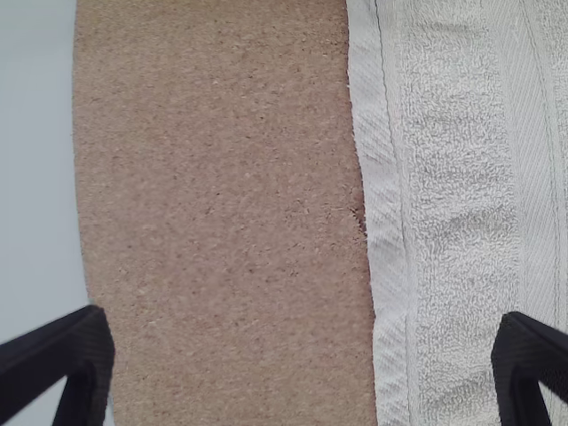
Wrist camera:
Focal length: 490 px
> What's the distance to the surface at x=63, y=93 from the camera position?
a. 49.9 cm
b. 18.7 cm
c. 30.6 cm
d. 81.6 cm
b
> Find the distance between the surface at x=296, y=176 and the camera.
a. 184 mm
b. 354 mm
a
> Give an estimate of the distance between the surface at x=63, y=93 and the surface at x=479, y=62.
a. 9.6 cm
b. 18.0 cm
b
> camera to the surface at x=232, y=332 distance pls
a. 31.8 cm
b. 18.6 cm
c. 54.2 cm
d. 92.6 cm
b
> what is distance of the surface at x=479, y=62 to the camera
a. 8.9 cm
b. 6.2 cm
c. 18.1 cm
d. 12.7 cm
c
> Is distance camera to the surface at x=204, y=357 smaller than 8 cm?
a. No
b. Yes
a
